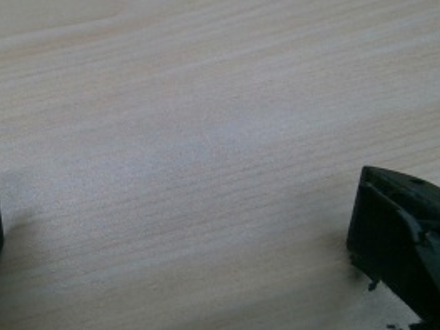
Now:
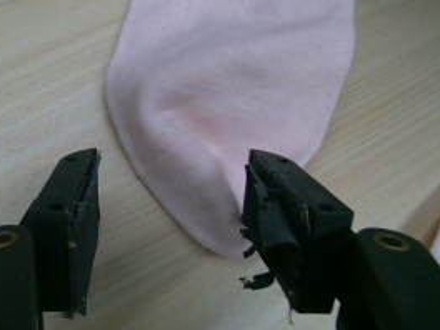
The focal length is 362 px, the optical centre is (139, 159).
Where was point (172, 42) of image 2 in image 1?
out of view
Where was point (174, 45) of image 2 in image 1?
out of view
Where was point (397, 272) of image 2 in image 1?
on the gripper
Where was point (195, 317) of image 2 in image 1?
out of view
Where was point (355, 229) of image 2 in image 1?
out of view
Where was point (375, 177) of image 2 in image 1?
out of view
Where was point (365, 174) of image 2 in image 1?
out of view
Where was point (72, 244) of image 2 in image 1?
on the gripper
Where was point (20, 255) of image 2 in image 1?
on the gripper
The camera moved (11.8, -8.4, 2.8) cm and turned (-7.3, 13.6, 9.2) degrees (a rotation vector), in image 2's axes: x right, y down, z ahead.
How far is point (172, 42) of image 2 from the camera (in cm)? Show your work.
Same point in image 1: out of view, so can't triangulate
Depth ≈ 13.1 cm
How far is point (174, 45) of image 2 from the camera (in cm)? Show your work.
Same point in image 1: out of view, so can't triangulate
Depth ≈ 13.0 cm
